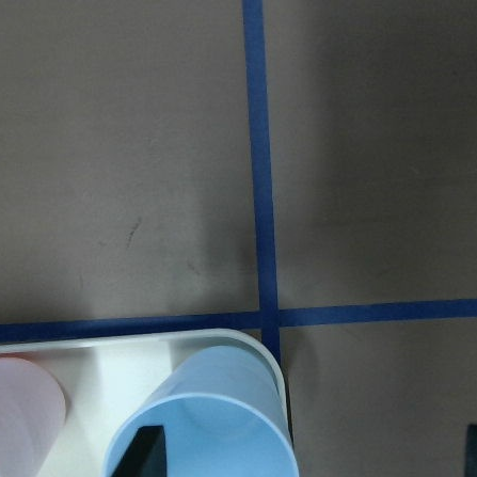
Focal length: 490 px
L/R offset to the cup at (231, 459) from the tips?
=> 4.0 cm left, approximately.
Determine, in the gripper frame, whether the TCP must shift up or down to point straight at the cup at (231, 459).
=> Go down.
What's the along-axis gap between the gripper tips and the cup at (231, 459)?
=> 9.2 cm in the pointing direction.
